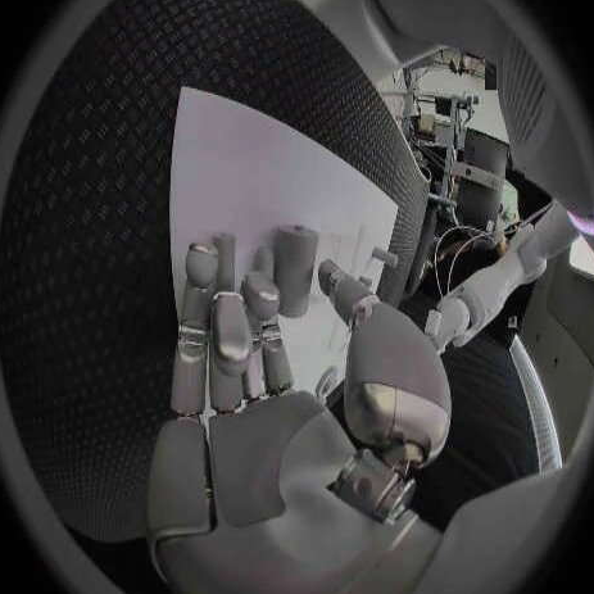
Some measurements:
From this vantage point, how far off is point (223, 214)? Use cm. A rough figure will do.
=> The distance from the camera to point (223, 214) comes out to 10 cm.
From this vantage point, how far off is the board at (237, 166)? Use cm. A rough figure will do.
=> The distance from the camera to the board at (237, 166) comes out to 10 cm.
From this vantage point, how far off is the upright grey peg at (295, 267)? Use cm. A rough figure will do.
=> The distance from the camera to the upright grey peg at (295, 267) comes out to 13 cm.
From this vantage point, how far off is point (232, 177)? Use cm. A rough figure will do.
=> The distance from the camera to point (232, 177) comes out to 10 cm.
From this vantage point, how far off is point (239, 244)? Use cm. A rough figure will do.
=> The distance from the camera to point (239, 244) comes out to 12 cm.
